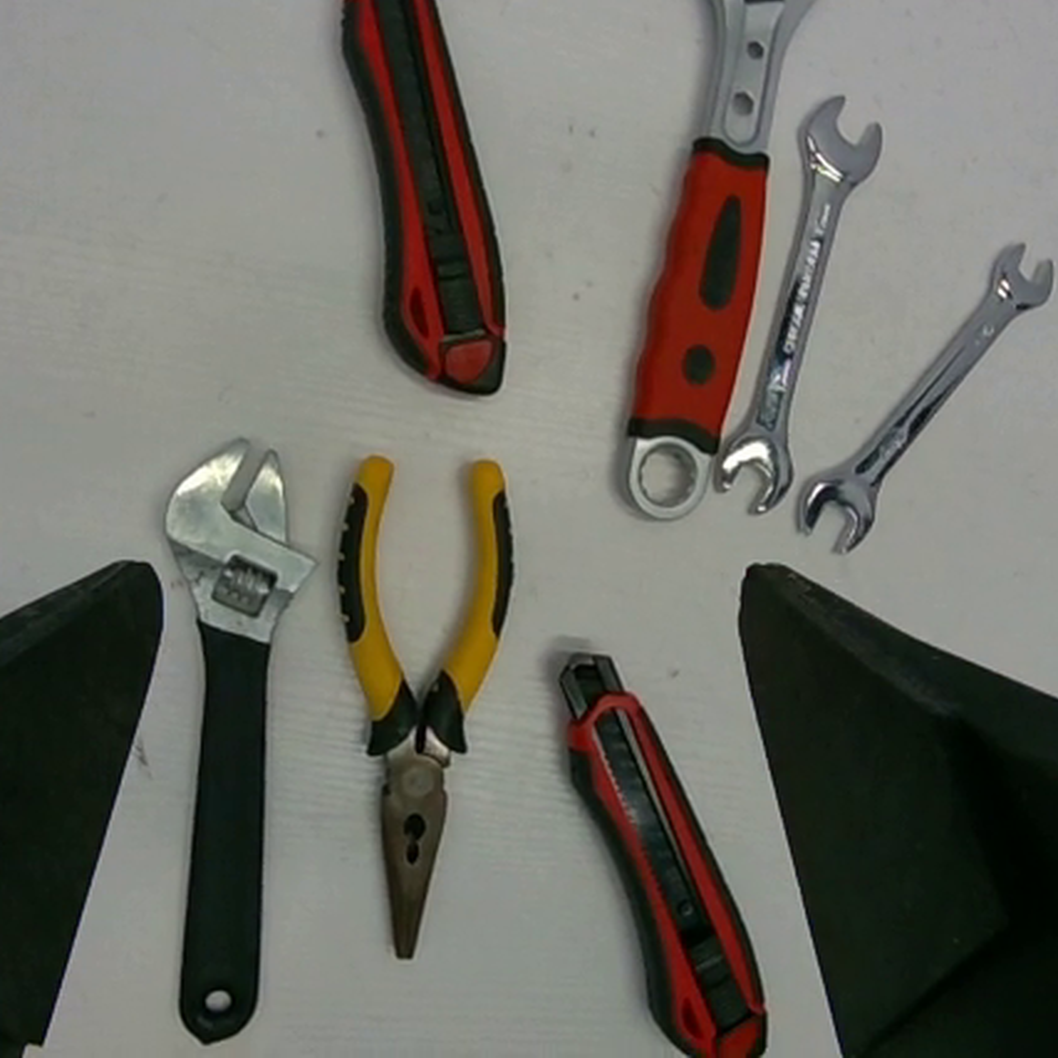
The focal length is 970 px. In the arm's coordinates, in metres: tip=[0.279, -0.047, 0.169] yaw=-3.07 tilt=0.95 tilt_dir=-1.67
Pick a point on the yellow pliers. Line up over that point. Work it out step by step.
Yellow pliers: at (474, 652)
Going straight down, the gripper lands at: (349, 549)
Offset right in the image: about 0.041 m
Offset up in the image: about -0.034 m
Image right, in the arm's axes = (cos(yaw), sin(yaw)) = (cos(-3.07), sin(-3.07)) = (-0.997, -0.072)
Image up, in the arm's axes = (-sin(yaw), cos(yaw)) = (0.072, -0.997)
Move = offset right * image right + offset up * image up = 0.041 * (-0.997, -0.072) + (-0.034) * (0.072, -0.997) = (-0.043, 0.031) m
Target = tip + move = (0.279, -0.047) + (-0.043, 0.031) = (0.236, -0.016) m
Distance to move = sqrt((-0.043)^2 + 0.031^2) = 0.053 m
Lined up to begin with (within 0.02 m)? 0.053 >= 0.02, so no
